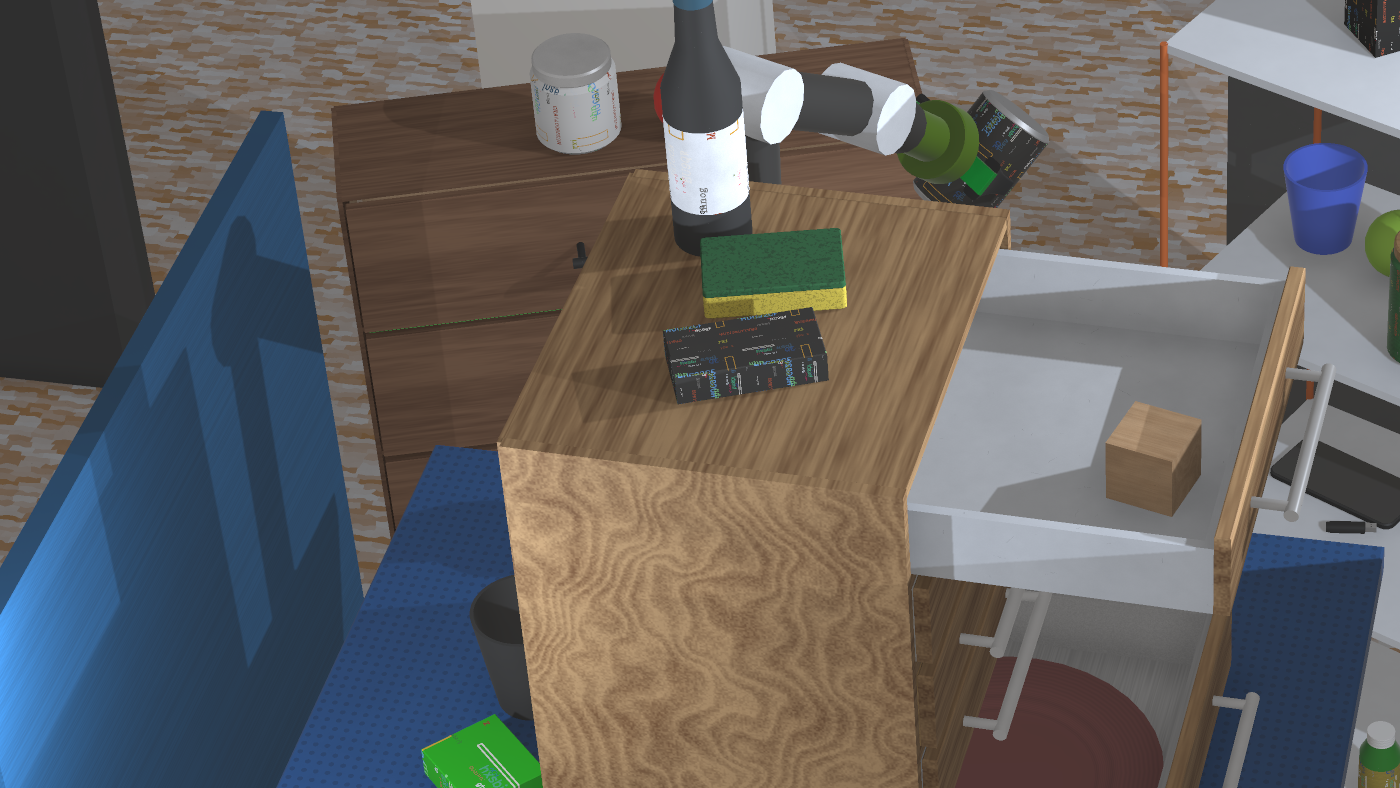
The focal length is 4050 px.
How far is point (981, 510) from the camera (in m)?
2.948
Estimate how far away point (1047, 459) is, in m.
2.987
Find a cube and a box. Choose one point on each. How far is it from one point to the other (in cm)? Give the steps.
Cube: at (1153, 458), depth ≈ 290.1 cm
Box: at (745, 355), depth ≈ 293.5 cm
Offset in the image plane ≈ 30.1 cm
Depth offset = 293.5 - 290.1 = 3.4 cm
Distance = sqrt(offset in the image plane^2 + depth offset^2) = sqrt(30.1^2 + 3.4^2) = 30.3 cm
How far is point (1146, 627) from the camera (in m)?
3.288
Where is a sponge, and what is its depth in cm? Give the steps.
Location: (772, 272)
Edge pixels: (702, 278), (843, 267)
Size in the image = sqrt((843 - 702)^2 + (278 - 267)^2) = 141 px
Real size ≈ 10.5 cm
Depth = focal length * real size / size in the image = 4050 * 10.5 / 141 = 301.6 cm
